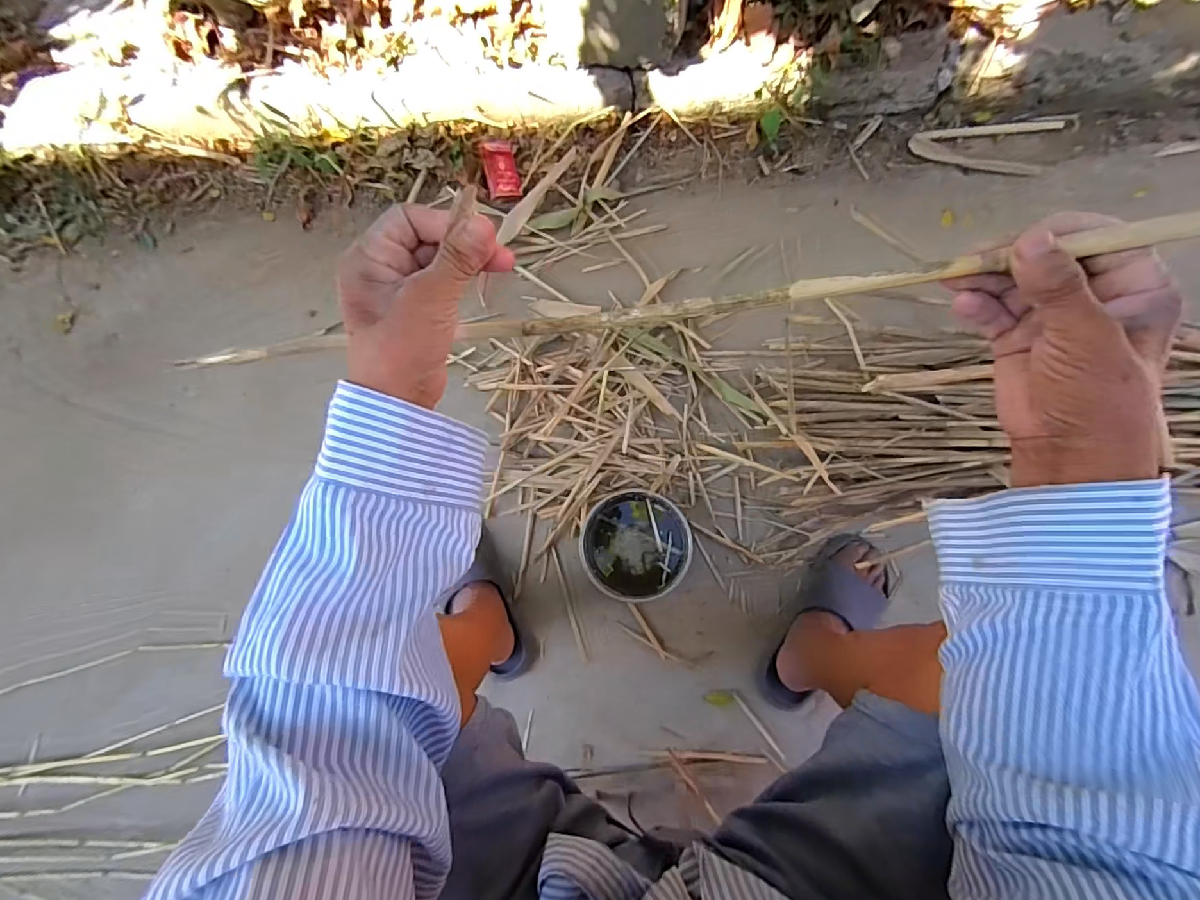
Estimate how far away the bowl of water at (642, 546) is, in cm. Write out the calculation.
Edge pixels: (578, 546), (693, 546)
Actual size ≈ 17.5 cm
Apparent size = 693 - 578 = 115 px
Focal length ≈ 510 px
Depth = focal length * actual size / apparent size = 510 * 17.5 / 115 = 77.6 cm
